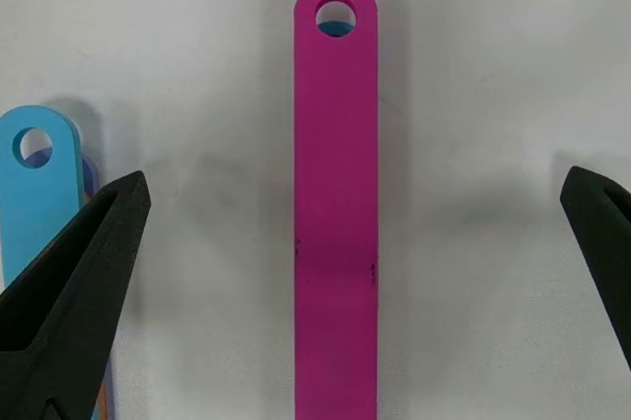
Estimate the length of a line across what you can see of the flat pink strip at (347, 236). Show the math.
Actual size ≈ 1.9 cm
Endpoints: (294, 236), (378, 236)
Apparent size = 378 − 294 = 84 px
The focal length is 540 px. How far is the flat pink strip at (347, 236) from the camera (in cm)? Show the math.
Depth = focal length × actual size / apparent size = 540 × 1.9 / 84 = 12.2 cm
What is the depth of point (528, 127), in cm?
13.3
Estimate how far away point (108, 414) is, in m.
0.139
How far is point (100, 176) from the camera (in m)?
0.137
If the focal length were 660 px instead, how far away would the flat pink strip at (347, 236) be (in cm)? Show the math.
Depth = focal length × actual size / apparent size = 660 × 1.9 / 84 = 14.9 cm
